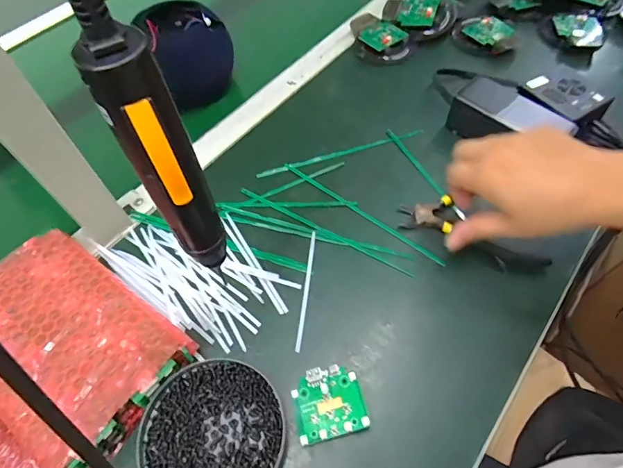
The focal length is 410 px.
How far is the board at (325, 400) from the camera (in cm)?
34.0
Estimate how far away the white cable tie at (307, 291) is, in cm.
40.3
